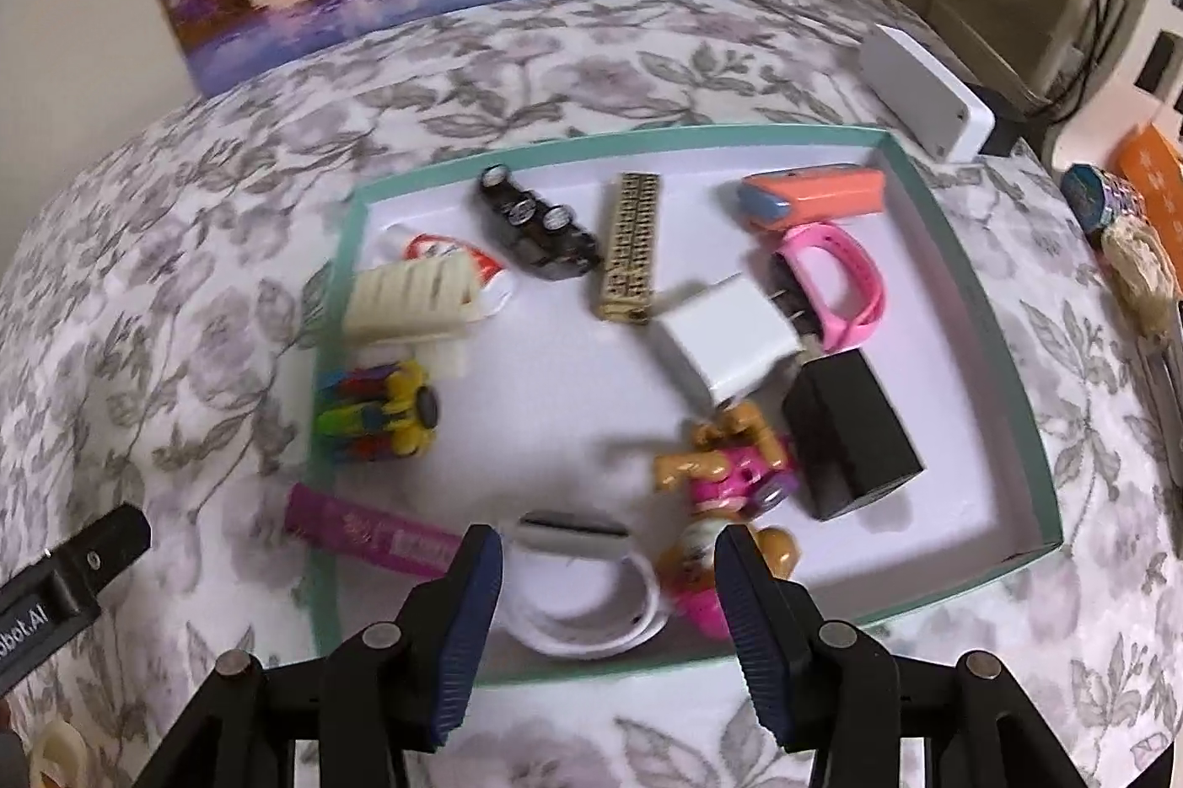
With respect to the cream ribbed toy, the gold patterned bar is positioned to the right in the frame.
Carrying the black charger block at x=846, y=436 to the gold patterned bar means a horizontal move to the left in the frame.
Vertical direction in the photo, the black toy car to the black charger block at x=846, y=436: down.
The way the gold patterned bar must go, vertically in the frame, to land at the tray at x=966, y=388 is down.
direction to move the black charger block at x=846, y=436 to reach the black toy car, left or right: left
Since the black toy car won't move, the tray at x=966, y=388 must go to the left in the image to meet it.
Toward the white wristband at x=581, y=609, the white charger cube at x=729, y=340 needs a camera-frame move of 5 cm left, 10 cm down and 1 cm back.
